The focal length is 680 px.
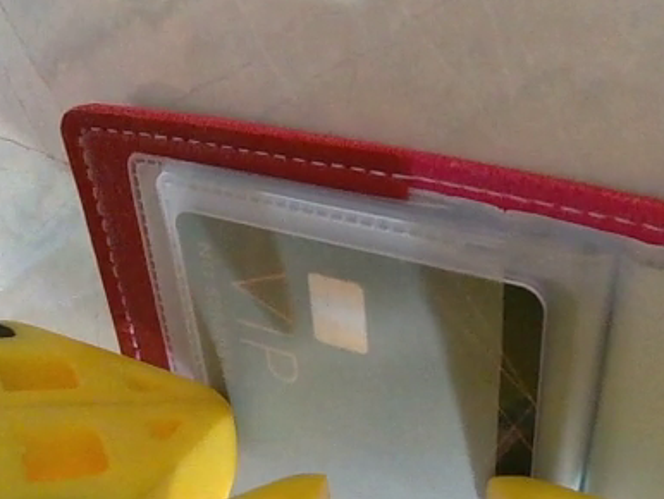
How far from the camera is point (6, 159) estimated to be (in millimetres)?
137

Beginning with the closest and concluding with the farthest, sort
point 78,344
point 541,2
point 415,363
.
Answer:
point 541,2, point 415,363, point 78,344

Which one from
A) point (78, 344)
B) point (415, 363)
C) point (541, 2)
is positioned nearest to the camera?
point (541, 2)

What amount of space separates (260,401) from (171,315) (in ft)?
0.069

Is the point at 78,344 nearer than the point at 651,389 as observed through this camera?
No

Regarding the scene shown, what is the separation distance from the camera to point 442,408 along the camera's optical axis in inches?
3.51

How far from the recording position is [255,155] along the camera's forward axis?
0.092 metres

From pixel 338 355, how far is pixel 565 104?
0.047 m

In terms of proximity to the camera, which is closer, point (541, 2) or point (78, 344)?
point (541, 2)

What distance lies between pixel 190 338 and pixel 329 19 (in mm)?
59

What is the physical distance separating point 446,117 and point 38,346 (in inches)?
2.82

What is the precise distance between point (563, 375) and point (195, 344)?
0.062 m

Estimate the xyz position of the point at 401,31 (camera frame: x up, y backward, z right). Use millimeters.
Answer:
(25, -77, 8)

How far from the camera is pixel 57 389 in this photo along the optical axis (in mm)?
99

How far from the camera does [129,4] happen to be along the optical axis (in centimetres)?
10.0

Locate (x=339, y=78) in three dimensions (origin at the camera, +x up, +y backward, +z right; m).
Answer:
(0.021, -0.084, 0.001)

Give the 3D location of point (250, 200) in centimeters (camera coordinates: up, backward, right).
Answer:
(0.7, -9.4, -1.1)

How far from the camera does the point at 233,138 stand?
9.3cm

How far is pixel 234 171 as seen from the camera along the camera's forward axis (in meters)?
0.096

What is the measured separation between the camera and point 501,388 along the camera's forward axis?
8.3 cm

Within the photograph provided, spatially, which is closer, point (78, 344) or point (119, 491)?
point (119, 491)

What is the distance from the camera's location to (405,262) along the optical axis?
83 mm

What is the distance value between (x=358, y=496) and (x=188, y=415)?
0.029 m
